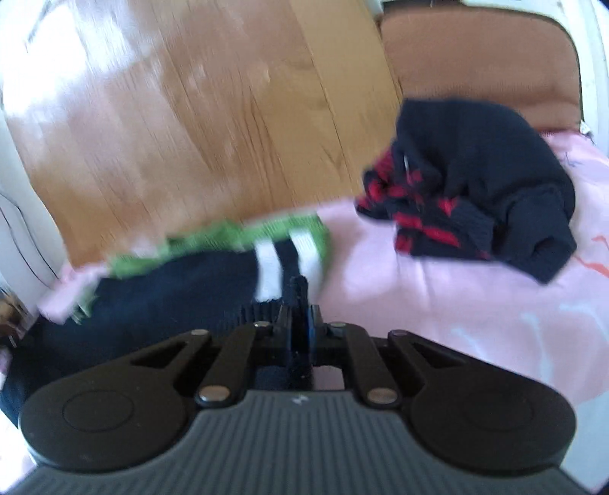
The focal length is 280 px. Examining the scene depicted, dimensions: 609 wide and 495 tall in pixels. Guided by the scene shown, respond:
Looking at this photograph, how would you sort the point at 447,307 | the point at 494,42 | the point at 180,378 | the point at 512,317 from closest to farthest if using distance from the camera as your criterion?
the point at 180,378, the point at 512,317, the point at 447,307, the point at 494,42

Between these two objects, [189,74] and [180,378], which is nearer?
[180,378]

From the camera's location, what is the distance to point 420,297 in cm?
18.2

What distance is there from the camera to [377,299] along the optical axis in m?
0.20

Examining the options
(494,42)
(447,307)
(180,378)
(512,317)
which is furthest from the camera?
(494,42)

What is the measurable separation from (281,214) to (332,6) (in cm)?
30.4

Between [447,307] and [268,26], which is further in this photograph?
[268,26]

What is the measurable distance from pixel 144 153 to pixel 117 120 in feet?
0.25

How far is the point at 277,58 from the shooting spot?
297mm

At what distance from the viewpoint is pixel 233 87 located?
31.8cm

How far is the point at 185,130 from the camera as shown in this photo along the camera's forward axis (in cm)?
35.2

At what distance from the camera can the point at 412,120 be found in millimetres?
245

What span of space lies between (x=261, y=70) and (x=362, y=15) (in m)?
0.15

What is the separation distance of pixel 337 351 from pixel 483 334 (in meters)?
0.10

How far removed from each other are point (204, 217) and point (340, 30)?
1.103 feet

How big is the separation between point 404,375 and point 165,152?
42.3 cm

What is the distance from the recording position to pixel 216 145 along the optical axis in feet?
1.19

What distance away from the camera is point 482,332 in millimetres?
136

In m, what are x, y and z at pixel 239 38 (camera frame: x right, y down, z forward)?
(-0.082, -0.266, 0.281)

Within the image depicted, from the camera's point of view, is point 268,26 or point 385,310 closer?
point 385,310

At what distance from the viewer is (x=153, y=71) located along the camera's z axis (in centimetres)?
30.0

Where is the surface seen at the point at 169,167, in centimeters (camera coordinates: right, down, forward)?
(-20.6, -12.3, 38.5)

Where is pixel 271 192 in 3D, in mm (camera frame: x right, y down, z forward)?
(-47, -79, 395)
